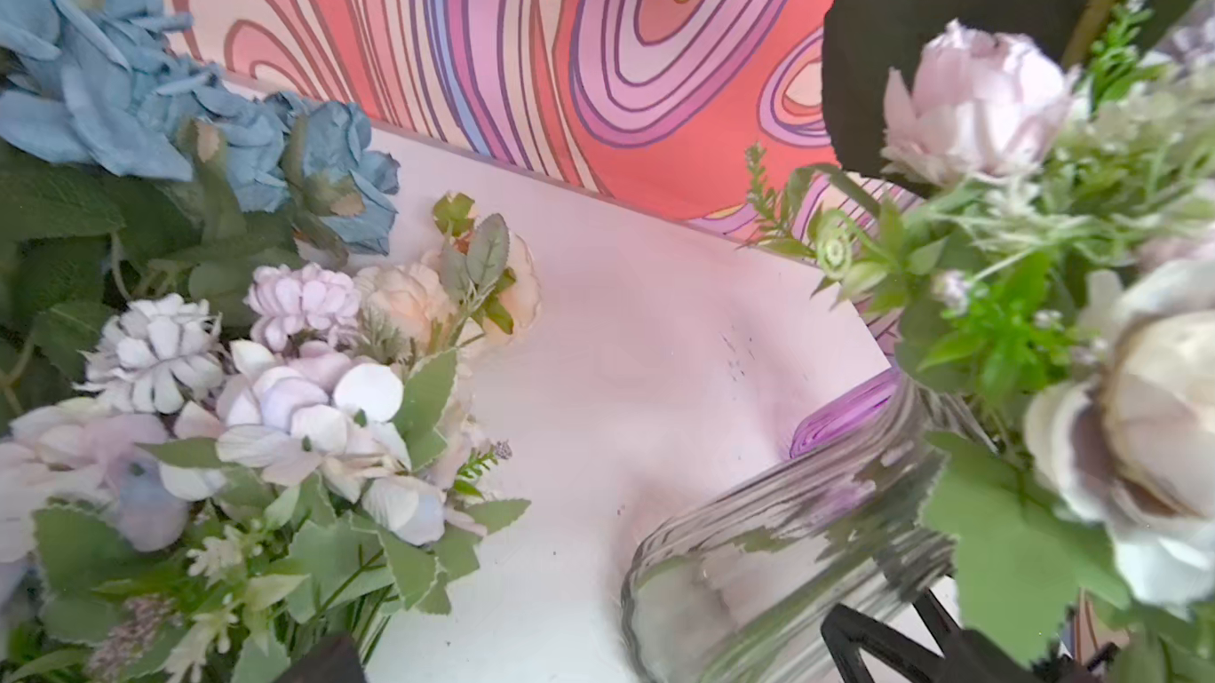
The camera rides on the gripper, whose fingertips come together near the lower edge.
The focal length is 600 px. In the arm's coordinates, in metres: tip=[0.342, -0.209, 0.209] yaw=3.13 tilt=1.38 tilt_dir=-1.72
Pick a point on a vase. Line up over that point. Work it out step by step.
Vase: pixel (814, 540)
Where the gripper would land: below the image
Gap right in the image ≈ 0.133 m
Gap up in the image ≈ 0.102 m
Image right, in the arm's axes = (cos(yaw), sin(yaw)) = (cos(3.13), sin(3.13)) = (-1.000, 0.012)
Image up, in the arm's axes = (-sin(yaw), cos(yaw)) = (-0.012, -1.000)
Move = gap right · image right + gap up · image up = 0.133 · (-1.000, 0.012) + 0.102 · (-0.012, -1.000) = (-0.134, -0.100) m
Goal = tip + move = (0.342, -0.209) + (-0.134, -0.100) = (0.208, -0.309) m
Length of the move = √((-0.134)² + (-0.100)²) = 0.167 m
Already lined up (within 0.02 m)? 0.167 ≥ 0.02, so no
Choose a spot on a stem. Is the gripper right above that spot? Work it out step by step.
Stem: pixel (1086, 25)
Where the gripper would land: below the image
Gap right in the image ≈ 0.066 m
Gap up in the image ≈ 0.131 m
Image right, in the arm's axes = (cos(yaw), sin(yaw)) = (cos(3.13), sin(3.13)) = (-1.000, 0.012)
Image up, in the arm's axes = (-sin(yaw), cos(yaw)) = (-0.012, -1.000)
Move = gap right · image right + gap up · image up = 0.066 · (-1.000, 0.012) + 0.131 · (-0.012, -1.000) = (-0.068, -0.130) m
Goal = tip + move = (0.342, -0.209) + (-0.068, -0.130) = (0.274, -0.339) m
Length of the move = √((-0.068)² + (-0.130)²) = 0.147 m
Lined up (within 0.02 m)? 0.147 ≥ 0.02, so no
